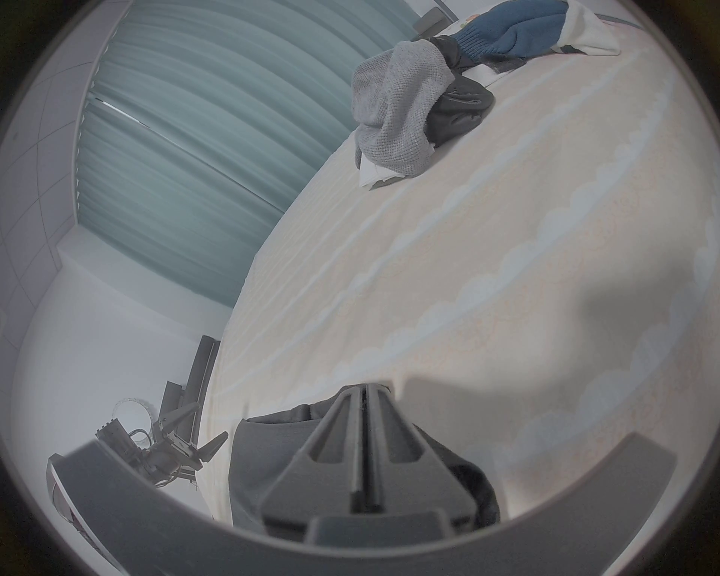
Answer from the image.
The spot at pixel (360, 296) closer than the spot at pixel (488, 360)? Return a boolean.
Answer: False
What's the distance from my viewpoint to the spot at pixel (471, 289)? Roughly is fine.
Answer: Its depth is about 10cm.
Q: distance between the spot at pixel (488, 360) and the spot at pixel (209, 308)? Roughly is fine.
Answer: Roughly 272cm in a straight line.
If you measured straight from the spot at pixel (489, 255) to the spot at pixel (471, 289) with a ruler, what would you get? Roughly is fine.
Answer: Straight line: 2cm.
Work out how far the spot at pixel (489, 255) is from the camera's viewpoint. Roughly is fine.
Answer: I'd say 10cm.
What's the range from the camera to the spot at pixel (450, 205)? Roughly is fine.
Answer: It's 14cm away.
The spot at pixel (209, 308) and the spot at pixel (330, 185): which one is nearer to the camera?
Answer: The nearer one is the spot at pixel (330, 185).
